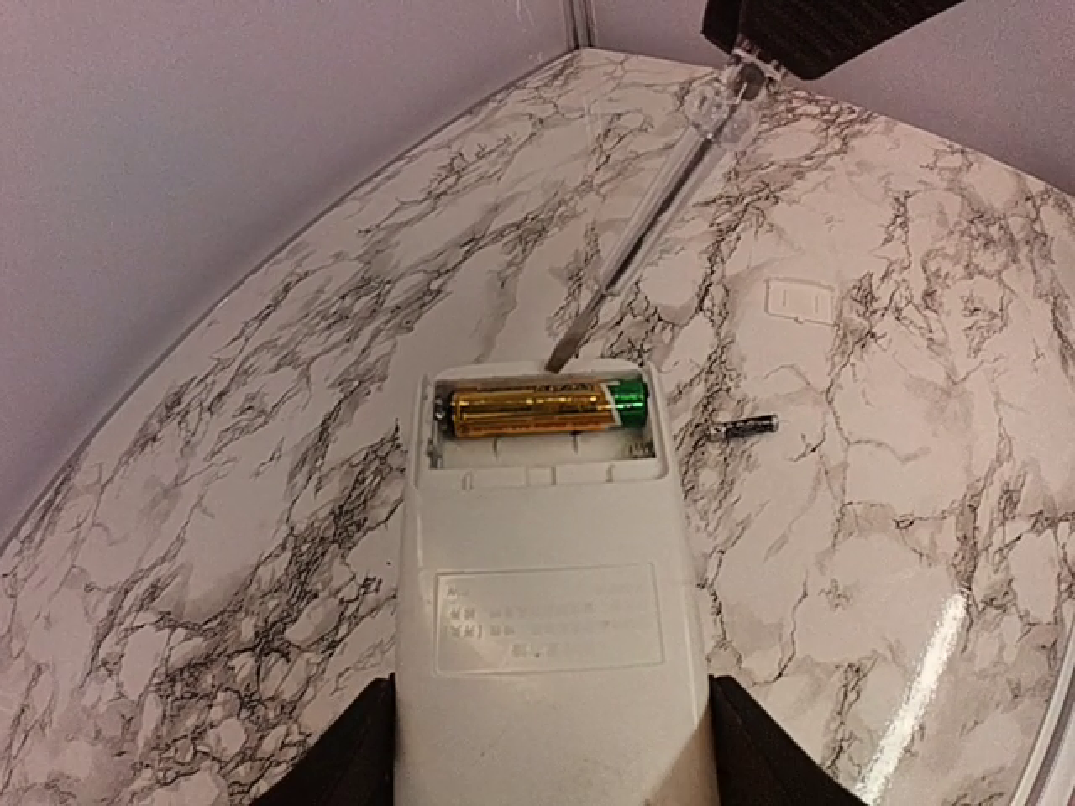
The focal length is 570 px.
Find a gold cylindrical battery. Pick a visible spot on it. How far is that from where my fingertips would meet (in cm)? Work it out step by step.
Where the fingertips would meet: pixel (553, 709), depth ~ 9.3 cm
Gold cylindrical battery: pixel (534, 407), depth ~ 11.9 cm
Ahead = object depth - fingertip depth = 11.9 - 9.3 = 2.6 cm
Right of the fingertips ~ -0.4 cm
Down from the fingertips ~ -5.5 cm
Distance = sqrt(ahead**2 + right**2 + down**2) = sqrt(2.6**2 + (-0.4)**2 + (-5.5)**2) = 6.1 cm
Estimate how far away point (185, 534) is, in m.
0.342
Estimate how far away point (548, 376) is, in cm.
12.3
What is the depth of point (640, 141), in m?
0.517
